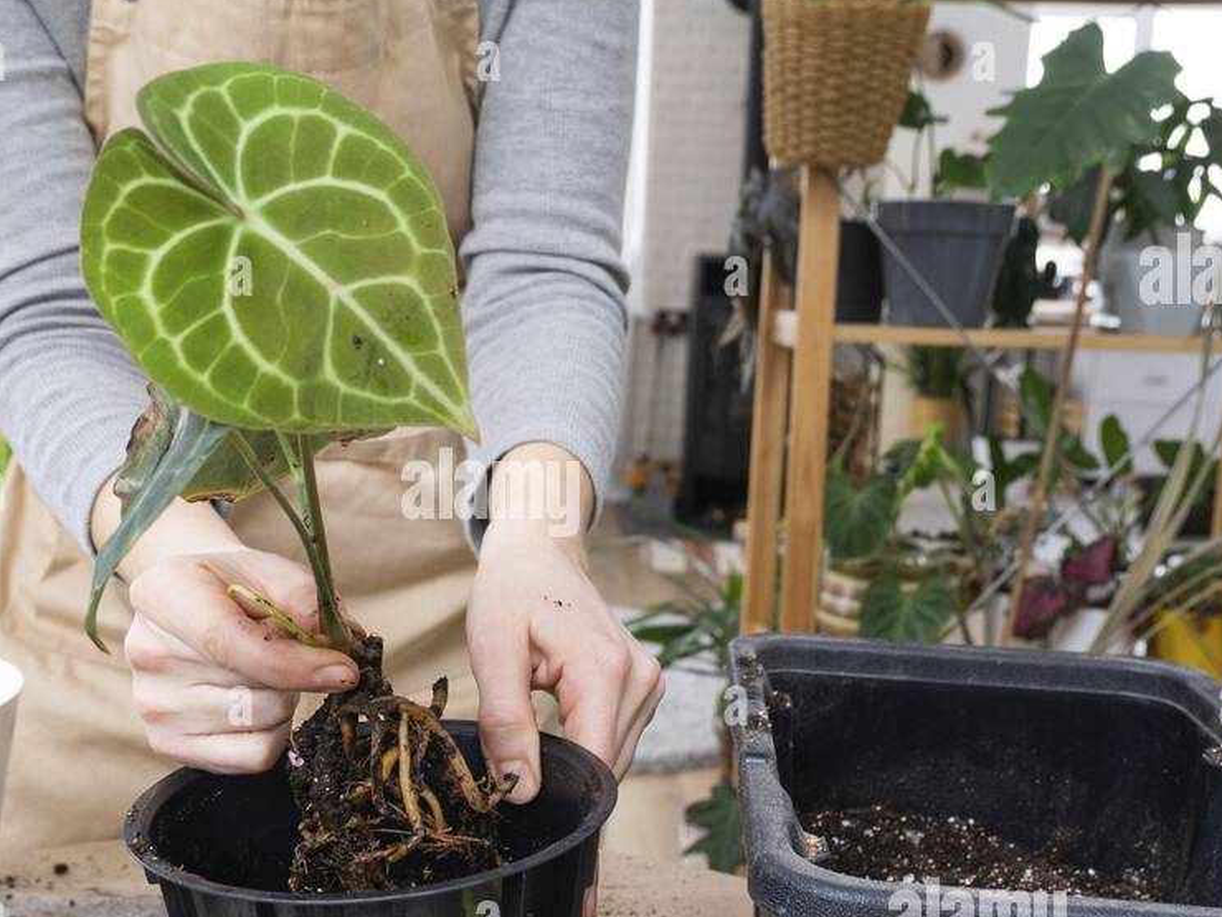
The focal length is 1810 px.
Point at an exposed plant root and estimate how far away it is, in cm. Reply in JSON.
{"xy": [385, 793], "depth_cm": 59.0}
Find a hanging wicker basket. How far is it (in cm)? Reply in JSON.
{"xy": [836, 71], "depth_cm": 147.1}
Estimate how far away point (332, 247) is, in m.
0.52
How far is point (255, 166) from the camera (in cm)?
51.1
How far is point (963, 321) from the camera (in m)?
1.61
